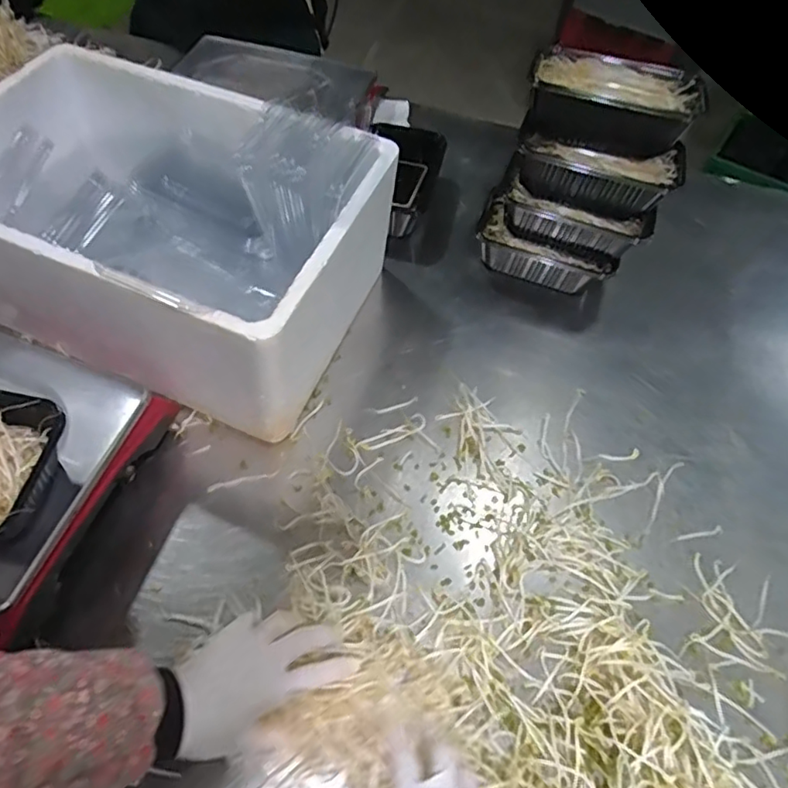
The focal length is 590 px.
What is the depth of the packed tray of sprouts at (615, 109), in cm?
66.4
